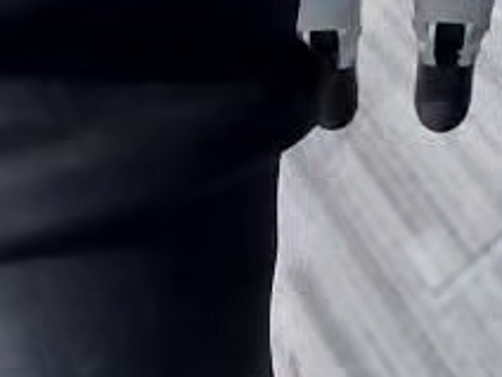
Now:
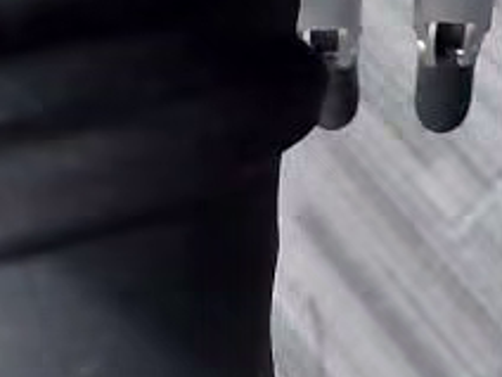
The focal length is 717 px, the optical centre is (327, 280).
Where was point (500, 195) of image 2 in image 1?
[483, 269]
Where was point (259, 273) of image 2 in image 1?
on the gripper
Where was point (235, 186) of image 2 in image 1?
on the gripper
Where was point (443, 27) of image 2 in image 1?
on the gripper
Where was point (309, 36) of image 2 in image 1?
on the gripper
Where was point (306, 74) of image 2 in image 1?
on the gripper
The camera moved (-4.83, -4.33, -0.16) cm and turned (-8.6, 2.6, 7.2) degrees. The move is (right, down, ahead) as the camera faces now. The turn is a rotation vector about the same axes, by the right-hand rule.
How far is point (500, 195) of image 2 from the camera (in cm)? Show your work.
In image 1: (483, 269)
Lens distortion: small
With the camera's turn undone = (483, 269) rotated by (8.6, -2.6, -7.2) degrees = (442, 143)
Disparity in x = 442 - 500 = -58 px
Pixels from centre = 442 - 327 = 115 px
Depth = (focal length · move right - pixels from centre · move ahead) / disparity = (717 · (-4.83) - 115 · (-0.16)) / (-58) = (-3463.11 - (-18.4)) / (-58) = -3444.71 / (-58) = 59.4 cm
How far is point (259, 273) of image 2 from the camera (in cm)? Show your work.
In image 1: it moves with the camera, so can't triangulate
Depth by eye ≈ 6.8 cm
